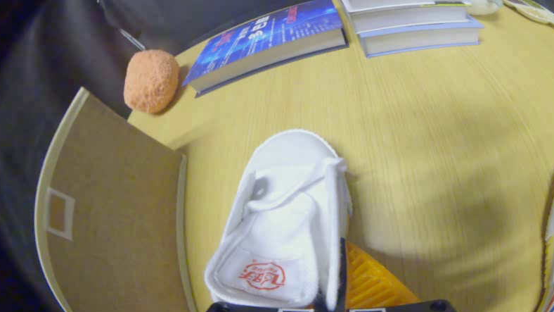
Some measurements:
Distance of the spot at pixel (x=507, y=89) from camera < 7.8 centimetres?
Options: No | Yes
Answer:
No
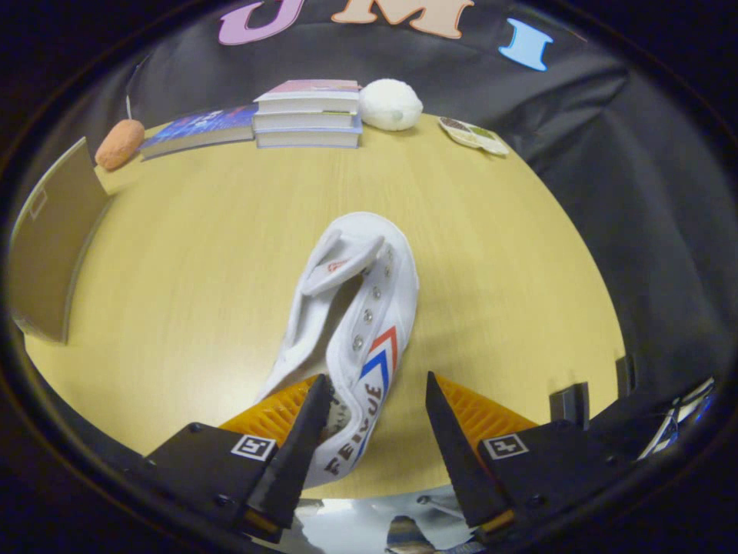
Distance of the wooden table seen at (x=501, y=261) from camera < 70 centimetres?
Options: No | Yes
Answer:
Yes
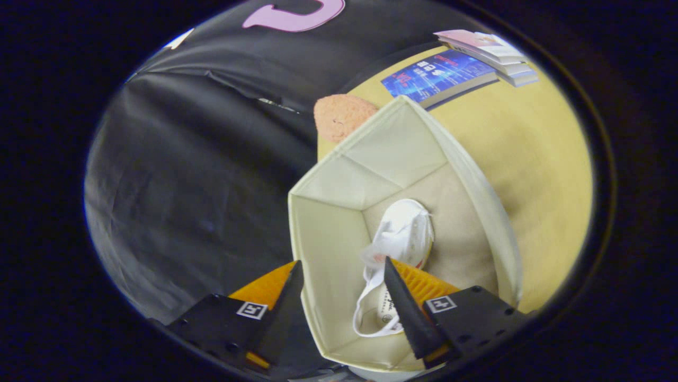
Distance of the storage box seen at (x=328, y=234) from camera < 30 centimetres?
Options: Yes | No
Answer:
Yes
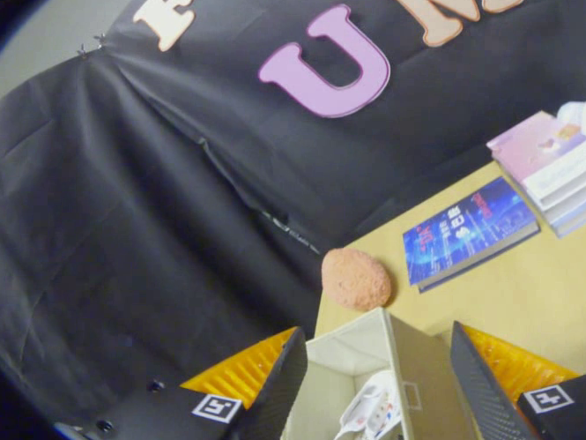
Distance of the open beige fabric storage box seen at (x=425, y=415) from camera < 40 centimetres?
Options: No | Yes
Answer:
Yes
